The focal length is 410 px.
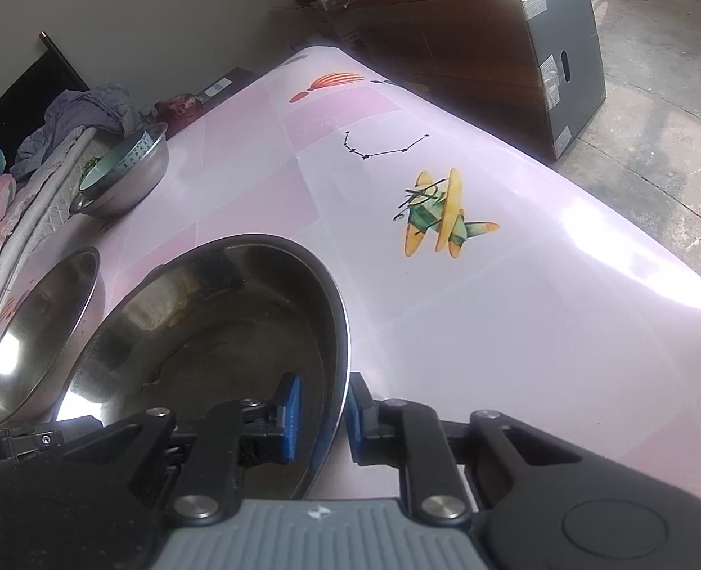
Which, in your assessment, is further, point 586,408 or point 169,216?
point 169,216

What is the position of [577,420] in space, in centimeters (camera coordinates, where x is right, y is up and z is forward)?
(8.1, -4.7, 12.8)

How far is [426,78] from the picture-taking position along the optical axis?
100.6 cm

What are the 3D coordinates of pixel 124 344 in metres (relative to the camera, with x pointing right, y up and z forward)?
(-0.121, -0.032, 0.202)

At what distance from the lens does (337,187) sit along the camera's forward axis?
274 millimetres

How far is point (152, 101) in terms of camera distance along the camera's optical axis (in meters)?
1.69

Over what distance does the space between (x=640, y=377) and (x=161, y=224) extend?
0.39m

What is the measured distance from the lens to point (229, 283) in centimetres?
20.6

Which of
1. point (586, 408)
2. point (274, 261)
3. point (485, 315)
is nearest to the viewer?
point (586, 408)

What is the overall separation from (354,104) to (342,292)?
0.738ft

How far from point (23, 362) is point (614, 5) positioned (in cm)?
228.2

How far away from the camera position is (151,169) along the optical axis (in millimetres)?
442

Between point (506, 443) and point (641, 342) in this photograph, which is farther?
point (641, 342)

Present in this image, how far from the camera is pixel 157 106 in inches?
25.57

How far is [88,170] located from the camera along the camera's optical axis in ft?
2.18

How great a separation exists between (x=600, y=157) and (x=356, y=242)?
2.903 feet

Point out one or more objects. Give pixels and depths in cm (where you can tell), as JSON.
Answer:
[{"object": "table", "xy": [511, 302], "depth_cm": 16.8}, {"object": "bare concrete floor", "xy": [679, 111]}]

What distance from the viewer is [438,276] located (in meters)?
0.19
